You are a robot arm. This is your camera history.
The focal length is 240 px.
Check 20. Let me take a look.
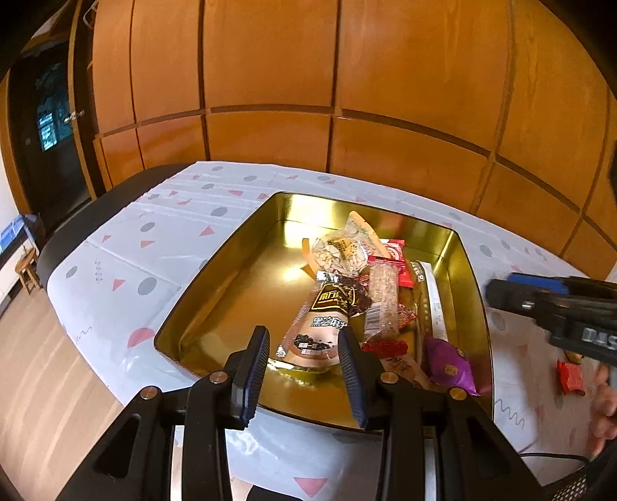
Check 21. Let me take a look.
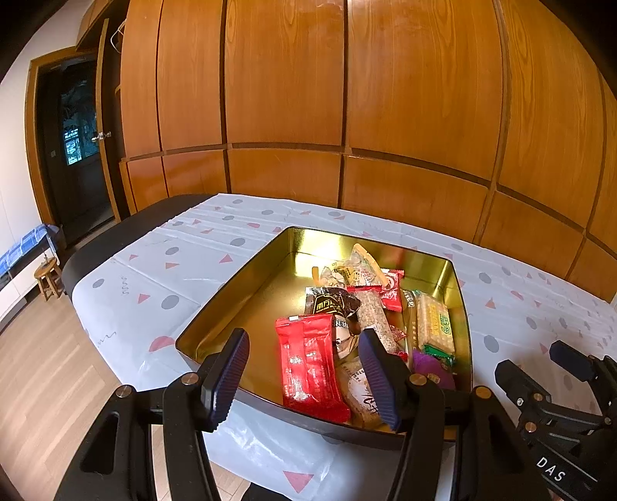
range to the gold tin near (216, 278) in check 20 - 23.8 cm
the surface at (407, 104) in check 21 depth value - 39.4 cm
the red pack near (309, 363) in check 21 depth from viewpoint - 20.3 cm
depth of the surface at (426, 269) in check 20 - 26.7 cm
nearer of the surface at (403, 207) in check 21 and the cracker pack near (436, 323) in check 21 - the cracker pack near (436, 323) in check 21
